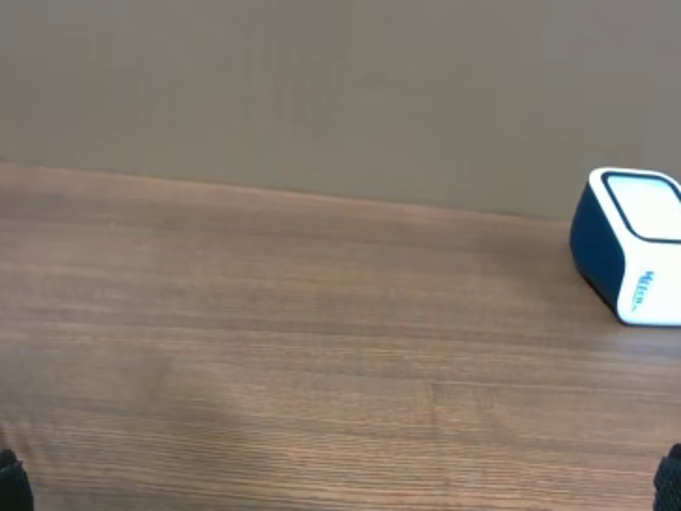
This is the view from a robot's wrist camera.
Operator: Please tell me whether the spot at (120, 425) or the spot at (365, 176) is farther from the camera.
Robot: Looks like the spot at (365, 176).
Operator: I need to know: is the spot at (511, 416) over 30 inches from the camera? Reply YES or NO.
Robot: NO
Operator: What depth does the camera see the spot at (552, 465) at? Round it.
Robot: I'd estimate 13 inches.
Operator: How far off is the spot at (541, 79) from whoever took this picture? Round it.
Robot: Roughly 23 inches from the viewpoint.
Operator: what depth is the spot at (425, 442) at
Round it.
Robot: Approximately 13 inches.
